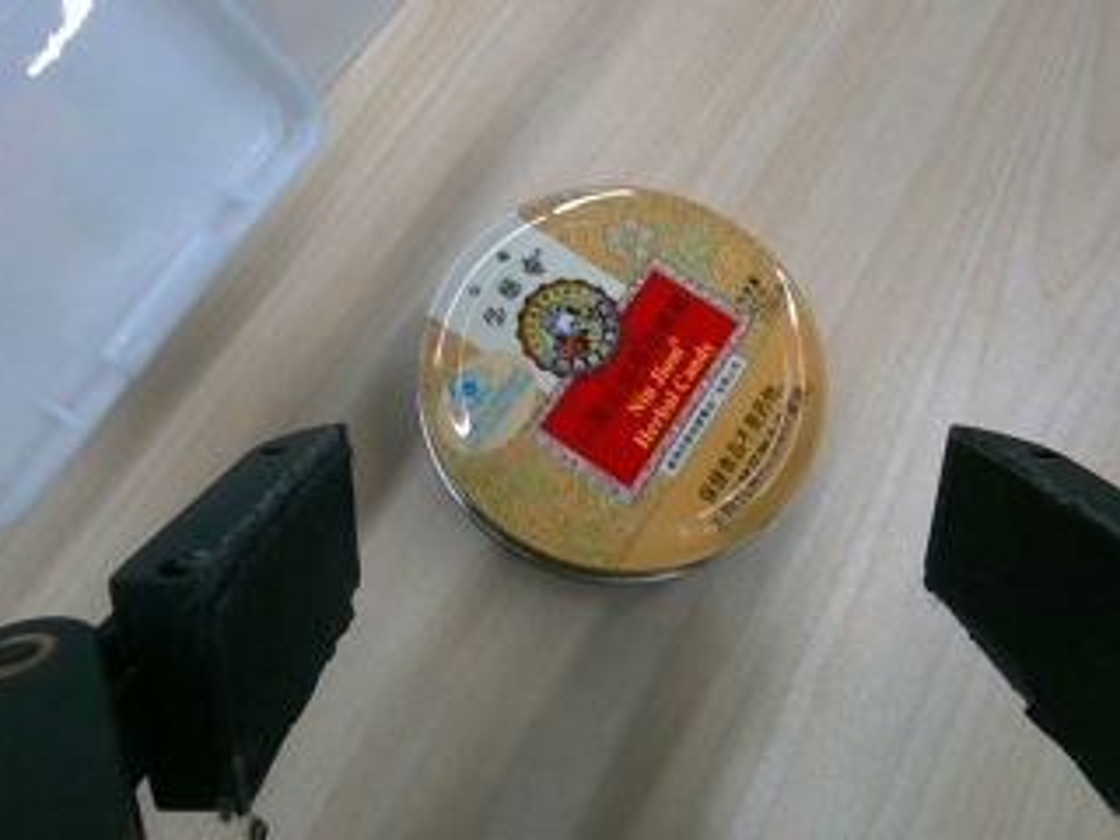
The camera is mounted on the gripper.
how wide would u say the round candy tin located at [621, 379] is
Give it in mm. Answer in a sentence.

The round candy tin located at [621, 379] is approximately 69 millimetres in width.

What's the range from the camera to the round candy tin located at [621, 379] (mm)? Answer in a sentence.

The round candy tin located at [621, 379] is at a depth of 129 millimetres.

